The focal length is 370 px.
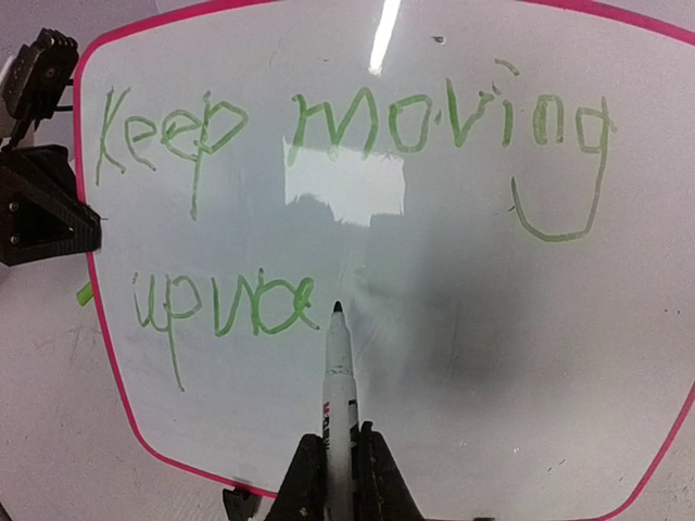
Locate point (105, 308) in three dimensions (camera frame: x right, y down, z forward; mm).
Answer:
(-140, 28, 194)

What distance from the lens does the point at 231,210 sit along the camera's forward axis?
0.155 meters

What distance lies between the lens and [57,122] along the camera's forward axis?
0.521 meters

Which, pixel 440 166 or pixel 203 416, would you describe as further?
pixel 203 416

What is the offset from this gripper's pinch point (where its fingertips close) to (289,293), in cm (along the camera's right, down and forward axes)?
(-2.4, -3.7, 6.7)

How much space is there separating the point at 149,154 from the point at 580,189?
18.7 cm

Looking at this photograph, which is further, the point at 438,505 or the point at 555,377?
the point at 438,505

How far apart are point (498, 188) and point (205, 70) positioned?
0.129 m

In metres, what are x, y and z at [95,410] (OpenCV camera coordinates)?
(-0.228, 0.140, 0.279)

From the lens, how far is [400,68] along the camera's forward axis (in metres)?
0.123

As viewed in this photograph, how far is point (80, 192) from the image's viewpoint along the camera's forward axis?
17.2 cm

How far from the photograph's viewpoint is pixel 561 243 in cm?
12.8

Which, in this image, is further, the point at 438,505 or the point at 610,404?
the point at 438,505

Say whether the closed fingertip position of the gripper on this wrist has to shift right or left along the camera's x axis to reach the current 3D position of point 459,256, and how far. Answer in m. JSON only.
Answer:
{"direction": "right", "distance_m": 0.044}

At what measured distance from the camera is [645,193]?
11.3 cm

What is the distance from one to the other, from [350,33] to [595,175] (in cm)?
10.8

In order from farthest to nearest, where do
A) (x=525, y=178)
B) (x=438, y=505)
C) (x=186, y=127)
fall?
(x=438, y=505) > (x=186, y=127) > (x=525, y=178)

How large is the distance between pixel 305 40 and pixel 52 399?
1.294 feet

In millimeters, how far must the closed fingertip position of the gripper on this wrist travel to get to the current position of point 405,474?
114

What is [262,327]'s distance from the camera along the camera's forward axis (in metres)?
0.170

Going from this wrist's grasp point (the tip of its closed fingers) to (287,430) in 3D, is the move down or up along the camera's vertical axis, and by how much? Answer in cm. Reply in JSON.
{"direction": "down", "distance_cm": 4.0}

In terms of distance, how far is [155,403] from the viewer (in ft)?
0.682

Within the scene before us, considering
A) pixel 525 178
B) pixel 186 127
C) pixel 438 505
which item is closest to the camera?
pixel 525 178

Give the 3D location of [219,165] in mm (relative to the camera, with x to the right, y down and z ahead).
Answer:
(-51, -41, 150)

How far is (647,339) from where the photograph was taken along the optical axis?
0.421 feet

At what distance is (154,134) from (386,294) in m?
0.128

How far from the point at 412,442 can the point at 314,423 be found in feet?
0.168
